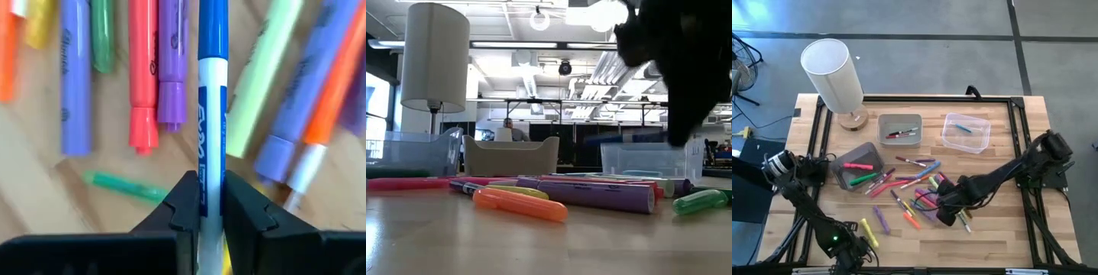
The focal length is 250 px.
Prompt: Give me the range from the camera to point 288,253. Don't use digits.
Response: forty-five millimetres

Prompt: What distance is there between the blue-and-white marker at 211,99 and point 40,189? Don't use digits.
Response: one hundred forty-nine millimetres

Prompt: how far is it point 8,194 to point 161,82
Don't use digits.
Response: one hundred forty millimetres

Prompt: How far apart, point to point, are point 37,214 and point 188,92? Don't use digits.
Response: one hundred thirty-eight millimetres

